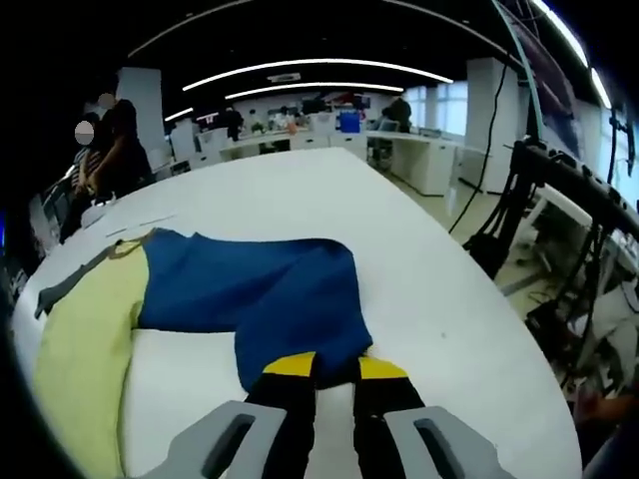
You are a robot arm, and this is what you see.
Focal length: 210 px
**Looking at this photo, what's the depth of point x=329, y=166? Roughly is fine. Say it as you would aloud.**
Fifty-one centimetres

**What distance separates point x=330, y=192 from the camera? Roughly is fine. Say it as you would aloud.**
Thirty-six centimetres

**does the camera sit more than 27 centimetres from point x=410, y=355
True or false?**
False

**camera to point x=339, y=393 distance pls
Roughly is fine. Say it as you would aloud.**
Eleven centimetres

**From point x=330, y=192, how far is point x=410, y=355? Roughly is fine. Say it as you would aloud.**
Thirty centimetres

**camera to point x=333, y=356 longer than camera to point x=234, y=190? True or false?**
False

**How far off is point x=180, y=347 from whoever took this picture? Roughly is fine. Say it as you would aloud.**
Twelve centimetres

